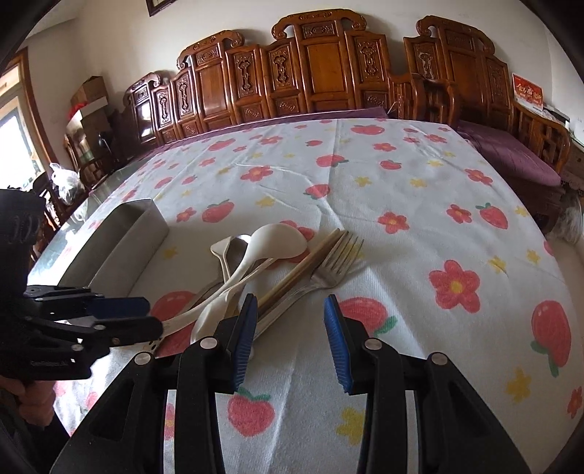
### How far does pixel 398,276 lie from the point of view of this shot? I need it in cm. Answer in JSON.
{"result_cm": 18.0}

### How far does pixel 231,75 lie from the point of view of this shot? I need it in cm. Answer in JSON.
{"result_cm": 103.5}

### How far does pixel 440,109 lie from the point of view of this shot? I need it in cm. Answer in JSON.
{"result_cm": 56.6}

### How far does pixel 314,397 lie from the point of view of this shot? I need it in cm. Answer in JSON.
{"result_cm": 12.7}

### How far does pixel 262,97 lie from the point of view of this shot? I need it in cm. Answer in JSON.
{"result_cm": 108.6}

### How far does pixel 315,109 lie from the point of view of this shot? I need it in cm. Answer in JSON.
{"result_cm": 105.8}

